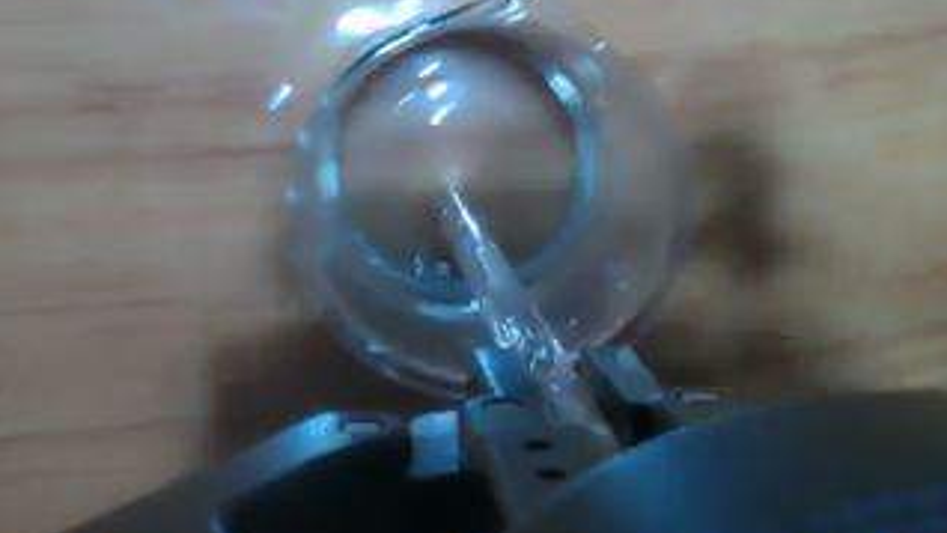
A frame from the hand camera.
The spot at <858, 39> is 0 millimetres above the work surface.
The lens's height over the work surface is 397 millimetres.
